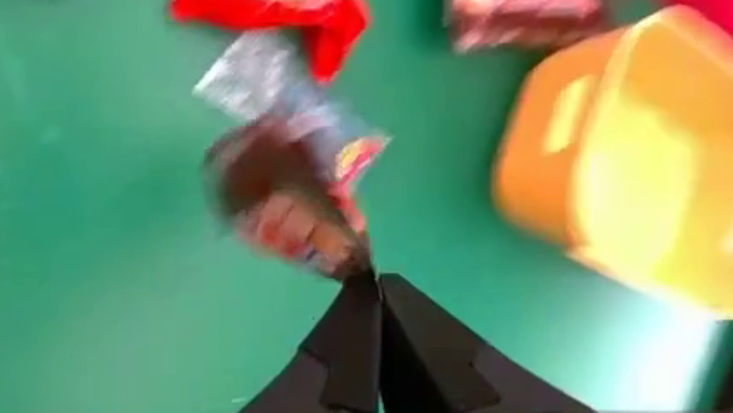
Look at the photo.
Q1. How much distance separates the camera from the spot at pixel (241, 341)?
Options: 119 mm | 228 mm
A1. 228 mm

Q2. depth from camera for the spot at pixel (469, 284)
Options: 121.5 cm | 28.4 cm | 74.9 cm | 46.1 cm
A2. 28.4 cm

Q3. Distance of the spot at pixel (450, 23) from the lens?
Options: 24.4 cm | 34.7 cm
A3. 24.4 cm

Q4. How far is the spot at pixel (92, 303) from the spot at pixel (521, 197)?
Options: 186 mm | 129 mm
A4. 186 mm

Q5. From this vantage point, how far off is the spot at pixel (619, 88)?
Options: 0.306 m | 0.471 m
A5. 0.306 m

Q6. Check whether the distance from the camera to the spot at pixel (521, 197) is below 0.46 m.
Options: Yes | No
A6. Yes

